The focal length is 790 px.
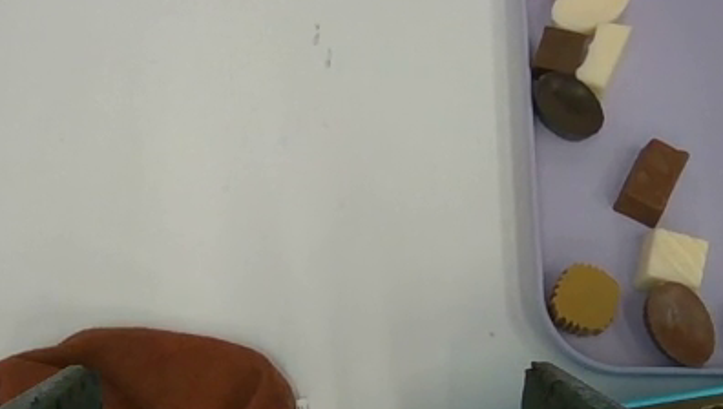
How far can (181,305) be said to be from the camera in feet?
1.200

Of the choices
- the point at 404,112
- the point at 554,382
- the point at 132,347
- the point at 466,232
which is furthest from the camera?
the point at 404,112

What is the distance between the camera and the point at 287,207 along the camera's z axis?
1.255ft

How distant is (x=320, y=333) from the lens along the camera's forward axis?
357 mm

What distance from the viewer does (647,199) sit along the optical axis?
362mm

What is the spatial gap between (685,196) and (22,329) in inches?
12.50

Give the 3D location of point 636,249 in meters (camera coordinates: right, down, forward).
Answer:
(0.124, 0.021, 0.363)

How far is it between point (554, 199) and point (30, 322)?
0.255 m

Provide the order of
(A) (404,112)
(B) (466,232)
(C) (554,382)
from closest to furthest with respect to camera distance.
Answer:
(C) (554,382) → (B) (466,232) → (A) (404,112)

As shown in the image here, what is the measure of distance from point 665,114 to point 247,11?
0.218 m

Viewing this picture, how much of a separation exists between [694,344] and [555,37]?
15.6 cm

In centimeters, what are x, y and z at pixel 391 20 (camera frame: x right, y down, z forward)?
(1.5, -9.4, 42.1)

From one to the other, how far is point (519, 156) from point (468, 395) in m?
0.119

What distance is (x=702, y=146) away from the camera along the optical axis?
0.382m

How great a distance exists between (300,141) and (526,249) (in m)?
0.122

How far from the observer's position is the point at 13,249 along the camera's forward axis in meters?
0.381

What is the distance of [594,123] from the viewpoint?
14.77 inches

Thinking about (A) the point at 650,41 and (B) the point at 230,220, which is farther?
(A) the point at 650,41

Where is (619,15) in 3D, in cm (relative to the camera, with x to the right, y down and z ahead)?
(12.4, -9.0, 39.6)

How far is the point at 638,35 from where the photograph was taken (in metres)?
0.408

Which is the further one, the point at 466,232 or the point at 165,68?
the point at 165,68

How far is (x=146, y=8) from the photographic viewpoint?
0.433 meters

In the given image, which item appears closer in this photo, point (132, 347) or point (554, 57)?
point (132, 347)
